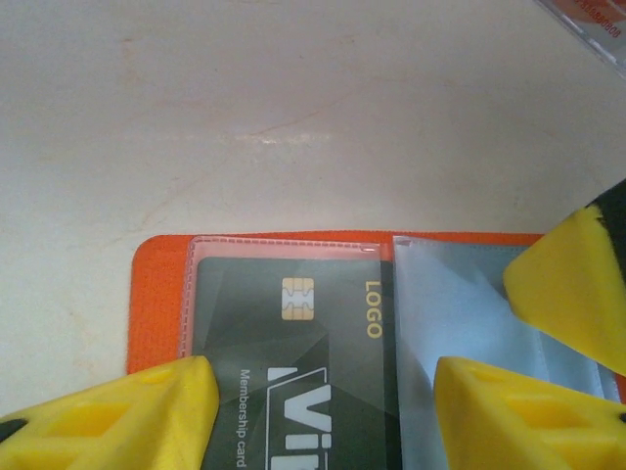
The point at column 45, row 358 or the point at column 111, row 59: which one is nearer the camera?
the point at column 45, row 358
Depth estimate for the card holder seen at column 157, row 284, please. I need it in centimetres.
roughly 9.9 cm
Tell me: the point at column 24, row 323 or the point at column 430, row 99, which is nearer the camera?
the point at column 24, row 323
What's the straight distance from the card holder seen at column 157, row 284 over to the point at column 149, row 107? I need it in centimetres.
roughly 5.1 cm
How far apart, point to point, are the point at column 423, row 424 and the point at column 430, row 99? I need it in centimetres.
roughly 10.5 cm
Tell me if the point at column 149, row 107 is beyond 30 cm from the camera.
no
